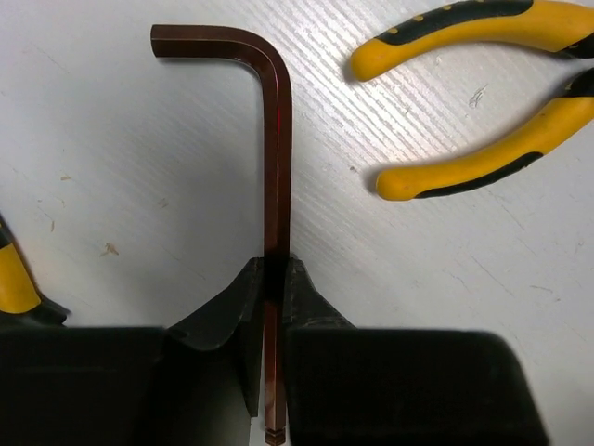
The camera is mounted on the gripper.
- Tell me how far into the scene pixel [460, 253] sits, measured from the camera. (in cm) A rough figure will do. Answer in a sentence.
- Seen from the camera, pixel [460, 253] lies at a depth of 15 centimeters.
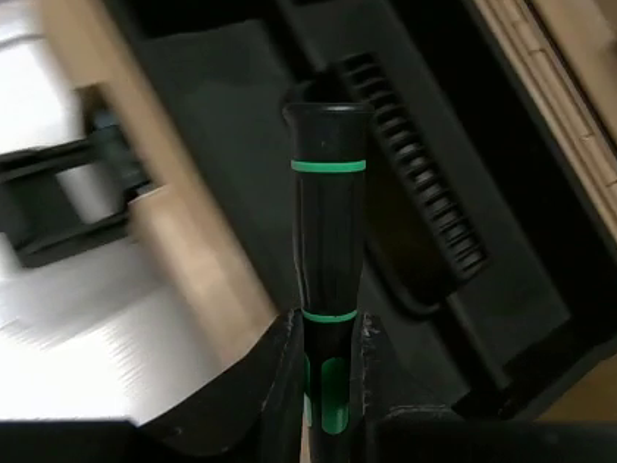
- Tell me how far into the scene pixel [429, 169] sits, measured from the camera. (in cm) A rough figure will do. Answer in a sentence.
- Seen from the camera, pixel [429, 169] lies at a depth of 29 centimeters.
